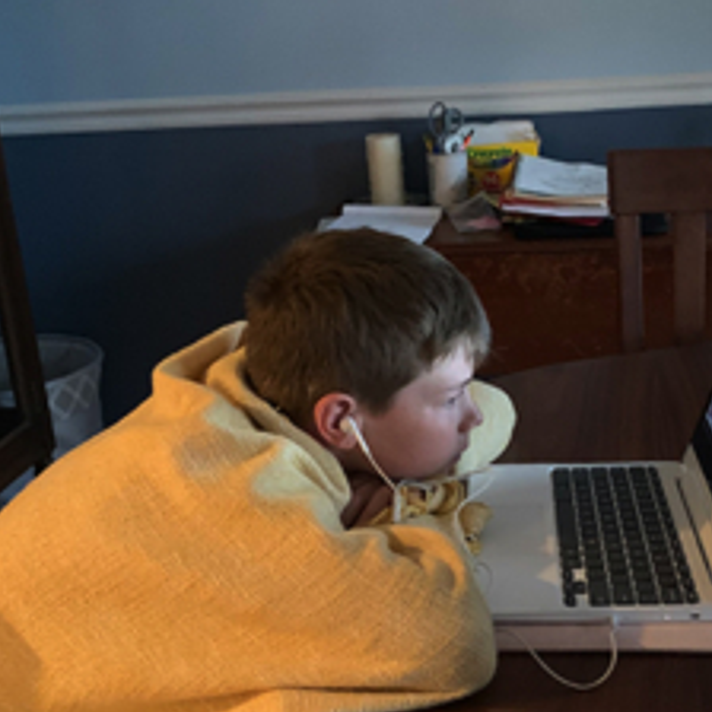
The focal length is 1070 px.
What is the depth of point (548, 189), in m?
2.33
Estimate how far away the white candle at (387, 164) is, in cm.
254.1
